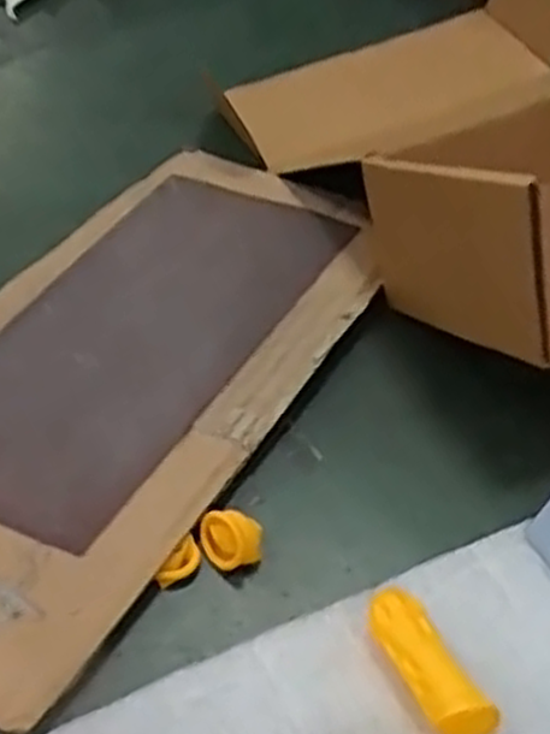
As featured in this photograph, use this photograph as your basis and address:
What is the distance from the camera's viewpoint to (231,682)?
0.933 feet

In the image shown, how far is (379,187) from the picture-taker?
38.5 cm

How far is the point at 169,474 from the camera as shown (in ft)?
1.100

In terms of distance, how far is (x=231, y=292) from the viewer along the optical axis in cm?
38.8

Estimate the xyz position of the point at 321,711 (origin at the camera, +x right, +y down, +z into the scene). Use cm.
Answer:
(1.4, 10.5, 27.8)

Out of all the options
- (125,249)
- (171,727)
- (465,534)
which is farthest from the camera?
(125,249)

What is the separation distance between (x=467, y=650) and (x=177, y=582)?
0.324 feet

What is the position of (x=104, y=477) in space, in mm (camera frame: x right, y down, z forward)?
(-62, 40, 336)

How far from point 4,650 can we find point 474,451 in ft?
0.592

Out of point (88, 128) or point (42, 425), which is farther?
point (88, 128)

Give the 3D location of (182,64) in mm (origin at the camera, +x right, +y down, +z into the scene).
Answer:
(-49, -156, 514)

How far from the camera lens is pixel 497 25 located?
53.6 centimetres

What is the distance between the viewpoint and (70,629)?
0.293 meters

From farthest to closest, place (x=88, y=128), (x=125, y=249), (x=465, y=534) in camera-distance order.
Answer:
(x=88, y=128), (x=125, y=249), (x=465, y=534)

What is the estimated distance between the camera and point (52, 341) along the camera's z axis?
37.5 cm

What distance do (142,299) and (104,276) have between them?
2.4 cm

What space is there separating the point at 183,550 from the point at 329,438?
0.072 metres

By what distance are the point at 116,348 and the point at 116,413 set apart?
0.095ft

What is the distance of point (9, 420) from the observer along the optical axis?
0.354 meters

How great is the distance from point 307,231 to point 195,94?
130 mm

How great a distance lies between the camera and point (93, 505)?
12.88 inches

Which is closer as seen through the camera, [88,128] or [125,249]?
[125,249]

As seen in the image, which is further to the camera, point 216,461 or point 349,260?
point 349,260
